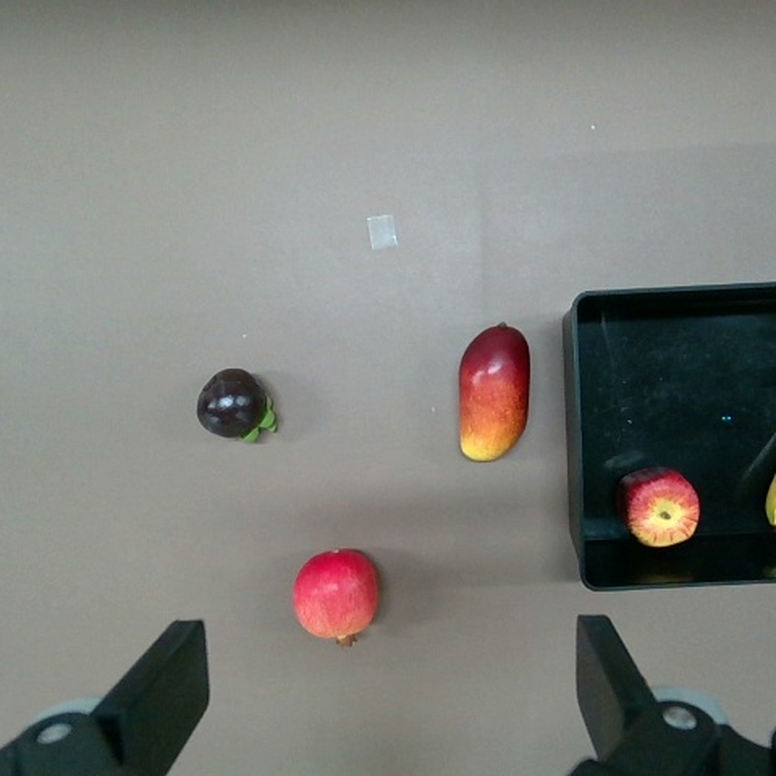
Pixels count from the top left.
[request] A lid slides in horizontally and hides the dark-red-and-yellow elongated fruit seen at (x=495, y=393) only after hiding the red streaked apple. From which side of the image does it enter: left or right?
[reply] right
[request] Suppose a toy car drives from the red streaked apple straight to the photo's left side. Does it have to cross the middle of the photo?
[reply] yes
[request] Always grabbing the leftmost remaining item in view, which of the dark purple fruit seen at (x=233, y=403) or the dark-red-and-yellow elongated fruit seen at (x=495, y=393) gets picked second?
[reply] the dark-red-and-yellow elongated fruit
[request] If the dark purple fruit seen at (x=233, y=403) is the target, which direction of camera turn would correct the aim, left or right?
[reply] left
